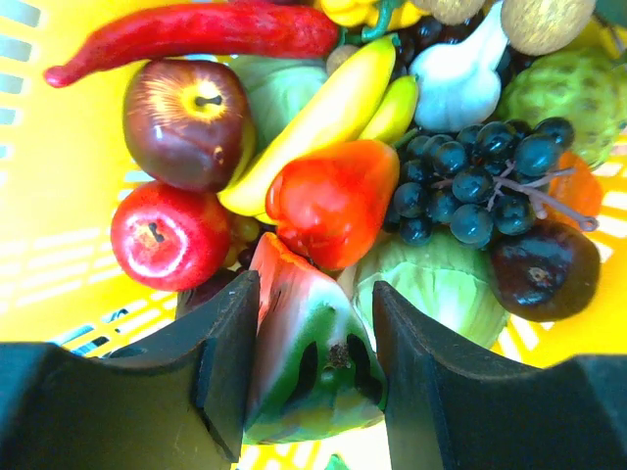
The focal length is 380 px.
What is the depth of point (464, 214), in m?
0.177
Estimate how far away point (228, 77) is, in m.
0.209
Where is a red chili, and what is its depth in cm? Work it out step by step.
Location: (242, 26)
Edges: (79, 50), (331, 21)
Apparent size = sqrt((331 - 79)**2 + (50 - 21)**2) = 254 px
True size ~ 13.6 cm
Depth = focal length * true size / apparent size = 380 * 13.6 / 254 = 20.3 cm
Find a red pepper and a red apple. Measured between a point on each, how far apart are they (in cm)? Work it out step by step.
Red pepper: at (327, 200), depth ~ 17.5 cm
Red apple: at (170, 232), depth ~ 24.7 cm
Offset in the image plane ~ 10.1 cm
Depth offset = 24.7 - 17.5 = 7.2 cm
Total distance = sqrt(offset in the image plane**2 + depth offset**2) = sqrt(10.1**2 + 7.2**2) = 12.4 cm
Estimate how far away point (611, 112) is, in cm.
20.6
